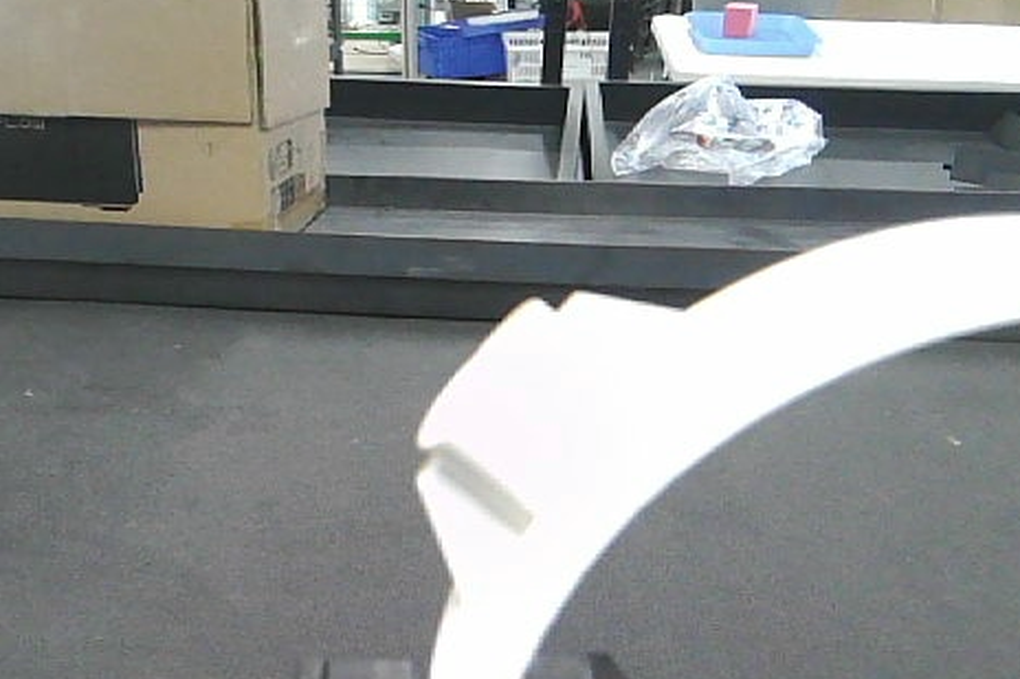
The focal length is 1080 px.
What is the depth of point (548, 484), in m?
0.095
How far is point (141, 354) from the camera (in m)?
0.911
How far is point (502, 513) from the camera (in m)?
0.097
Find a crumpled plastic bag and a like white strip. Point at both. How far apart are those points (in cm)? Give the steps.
Crumpled plastic bag: at (719, 128), depth: about 162.6 cm
Like white strip: at (810, 313), depth: about 9.7 cm
Offset in the image plane: about 58.4 cm
Depth offset = 162.6 - 9.7 = 152.9 cm
Distance = sqrt(offset in the image plane^2 + depth offset^2) = sqrt(58.4^2 + 152.9^2) = 163.7 cm
